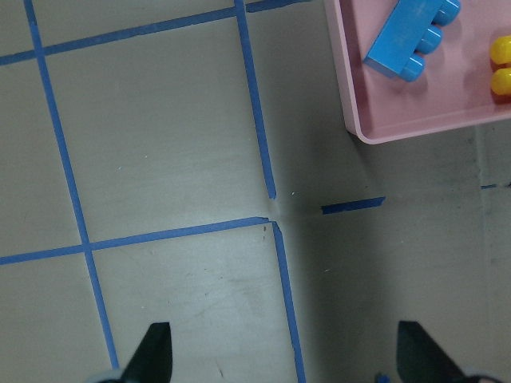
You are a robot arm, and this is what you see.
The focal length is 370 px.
The distance from the fingertips to the shiny plastic blue block at 409,32 is 33.5 cm.
